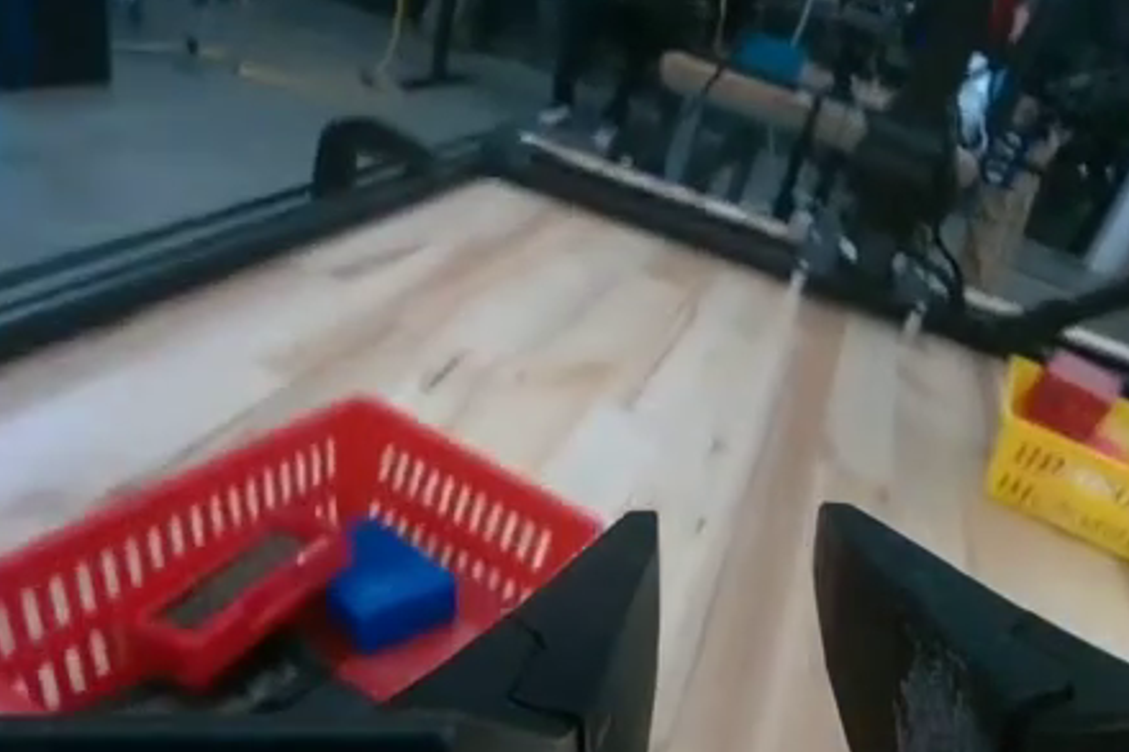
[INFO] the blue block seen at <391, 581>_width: 3.7cm
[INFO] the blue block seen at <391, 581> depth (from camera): 27.3cm
